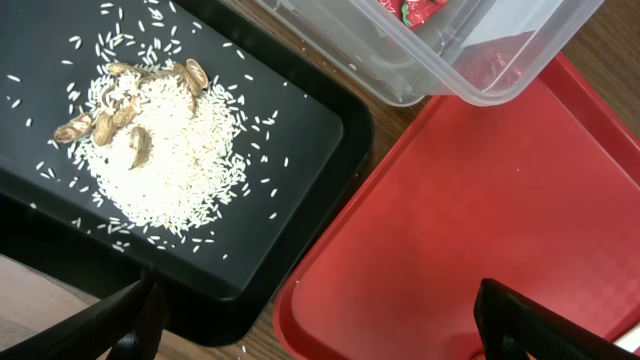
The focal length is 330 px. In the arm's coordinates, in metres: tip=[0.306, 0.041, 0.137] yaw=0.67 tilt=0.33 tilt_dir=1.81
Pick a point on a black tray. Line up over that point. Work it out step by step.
Black tray: at (221, 290)
Spot straight below the gripper: (291, 196)
Gap right in the picture ≈ -0.054 m
Gap up in the picture ≈ -0.072 m
Picture right, in the arm's axes = (cos(yaw), sin(yaw)) = (cos(0.67), sin(0.67)) = (0.784, 0.621)
Picture up, in the arm's axes = (-sin(yaw), cos(yaw)) = (-0.621, 0.784)
Move = gap right × picture right + gap up × picture up = -0.054 × (0.784, 0.621) + (-0.072) × (-0.621, 0.784) = (0.002, -0.090) m
Target = tip + move = (0.306, 0.041) + (0.002, -0.090) = (0.308, -0.049) m
Distance to move = √(0.002² + (-0.090)²) = 0.090 m
Lined up before the move (within 0.02 m)? 0.090 ≥ 0.02, so no
